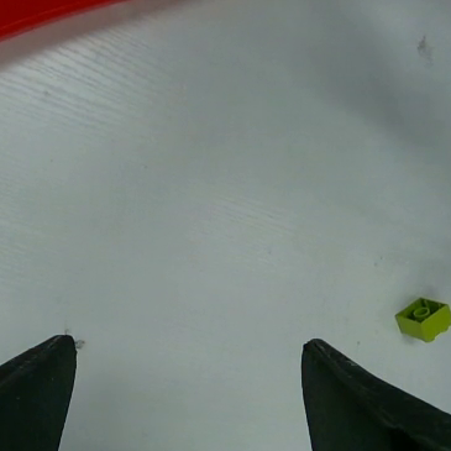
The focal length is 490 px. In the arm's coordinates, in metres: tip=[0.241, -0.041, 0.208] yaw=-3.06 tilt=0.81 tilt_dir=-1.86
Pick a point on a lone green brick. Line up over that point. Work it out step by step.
Lone green brick: pixel (425, 318)
Going straight down, the gripper lands at: (94, 279)
Offset right in the image ≈ 0.268 m
Offset up in the image ≈ -0.041 m
Image right, in the arm's axes = (cos(yaw), sin(yaw)) = (cos(-3.06), sin(-3.06)) = (-0.997, -0.082)
Image up, in the arm's axes = (-sin(yaw), cos(yaw)) = (0.082, -0.997)
Move = offset right × image right + offset up × image up = 0.268 × (-0.997, -0.082) + (-0.041) × (0.082, -0.997) = (-0.271, 0.019) m
Goal = tip + move = (0.241, -0.041) + (-0.271, 0.019) = (-0.030, -0.022) m
Length of the move = √((-0.271)² + 0.019²) = 0.272 m
Already lined up (within 0.02 m)? 0.272 ≥ 0.02, so no
